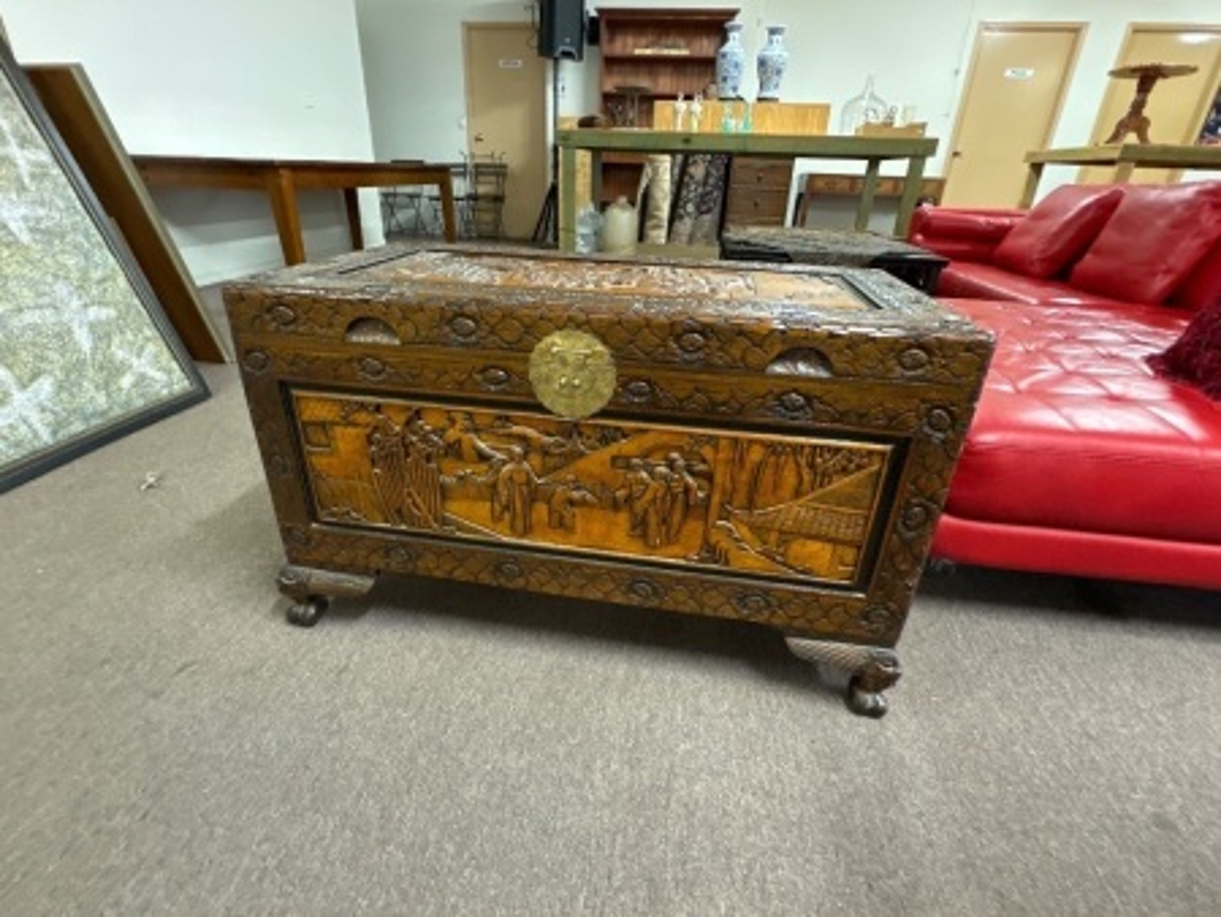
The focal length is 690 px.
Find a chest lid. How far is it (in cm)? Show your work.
Pixel: (590, 305)
Endpoints: (226, 294), (980, 332)
Span in the image = sqrt((980 - 226)**2 + (332 - 294)**2) = 755 px
True span ~ 103.0 cm
Distance from the camera = focal length * true span / span in the image = 690 * 103.0 / 755 = 94.1 cm
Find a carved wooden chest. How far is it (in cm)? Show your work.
Pixel: (611, 435)
Endpoints: (248, 397), (948, 467)
Span in the image = sqrt((948 - 248)**2 + (467 - 397)**2) = 703 px
True span ~ 98.8 cm
Distance from the camera = focal length * true span / span in the image = 690 * 98.8 / 703 = 97.0 cm
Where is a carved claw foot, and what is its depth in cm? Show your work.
Pixel: (856, 668)
Endpoints: (785, 638), (885, 687)
Span in the image = sqrt((885 - 785)**2 + (687 - 638)**2) = 111 px
True span ~ 16.4 cm
Distance from the camera = focal length * true span / span in the image = 690 * 16.4 / 111 = 101.9 cm
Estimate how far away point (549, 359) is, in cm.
91.3
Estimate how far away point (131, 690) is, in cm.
102.6
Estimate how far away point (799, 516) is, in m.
0.955
